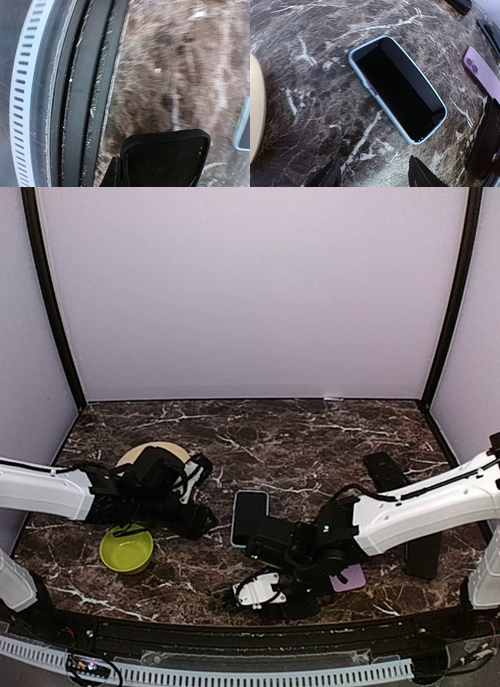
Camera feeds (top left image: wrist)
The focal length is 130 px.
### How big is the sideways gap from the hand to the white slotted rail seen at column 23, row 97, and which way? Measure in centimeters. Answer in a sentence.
The lateral move that lines the hand up with the white slotted rail seen at column 23, row 97 is 11.6 centimeters to the left.

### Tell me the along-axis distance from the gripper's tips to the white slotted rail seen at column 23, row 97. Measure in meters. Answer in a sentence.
Along the tool axis, the white slotted rail seen at column 23, row 97 sits beyond the tool tip by 0.052 meters.

